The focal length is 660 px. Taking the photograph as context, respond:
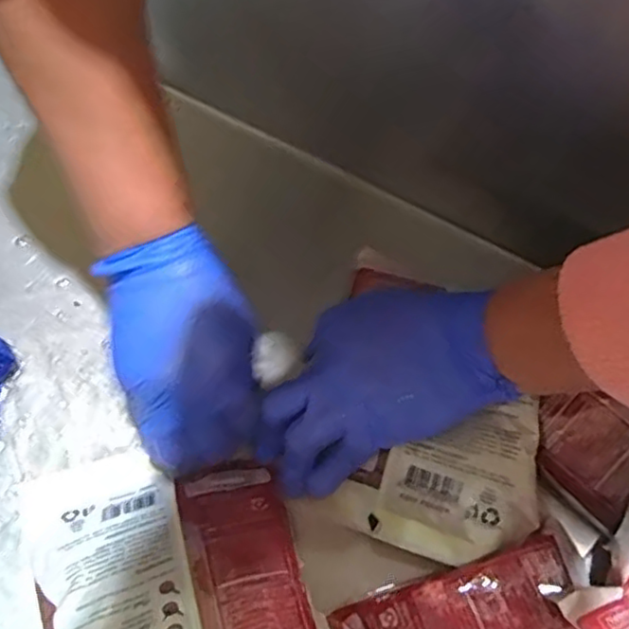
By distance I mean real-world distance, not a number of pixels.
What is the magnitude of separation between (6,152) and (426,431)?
0.367 m

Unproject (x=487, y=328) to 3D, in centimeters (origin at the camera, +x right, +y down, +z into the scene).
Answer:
(8.5, 0.7, 32.9)

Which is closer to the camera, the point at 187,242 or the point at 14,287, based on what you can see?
the point at 187,242

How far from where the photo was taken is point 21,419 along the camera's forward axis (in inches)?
15.56

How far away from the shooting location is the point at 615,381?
0.279 meters

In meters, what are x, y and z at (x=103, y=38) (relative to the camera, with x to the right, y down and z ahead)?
(-0.090, -0.117, 0.284)

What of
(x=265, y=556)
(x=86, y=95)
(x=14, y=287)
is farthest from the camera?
(x=14, y=287)

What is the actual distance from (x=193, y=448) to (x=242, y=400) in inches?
1.42

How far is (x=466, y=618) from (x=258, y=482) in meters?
0.128

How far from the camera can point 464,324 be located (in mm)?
342

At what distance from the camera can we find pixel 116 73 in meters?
0.293

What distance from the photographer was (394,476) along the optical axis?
1.178 ft

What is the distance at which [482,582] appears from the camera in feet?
1.090

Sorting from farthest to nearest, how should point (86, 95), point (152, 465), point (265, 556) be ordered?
point (152, 465)
point (265, 556)
point (86, 95)

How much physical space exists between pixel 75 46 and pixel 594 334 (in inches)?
9.87

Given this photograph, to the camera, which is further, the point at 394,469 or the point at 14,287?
the point at 14,287

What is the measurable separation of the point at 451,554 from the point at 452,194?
259mm

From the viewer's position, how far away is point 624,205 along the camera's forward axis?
43.0 cm

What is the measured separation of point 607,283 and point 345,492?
0.584 feet

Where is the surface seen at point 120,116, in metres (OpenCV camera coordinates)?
(-0.088, -0.090, 0.302)

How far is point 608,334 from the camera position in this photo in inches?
10.82

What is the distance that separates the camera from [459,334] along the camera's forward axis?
341 mm
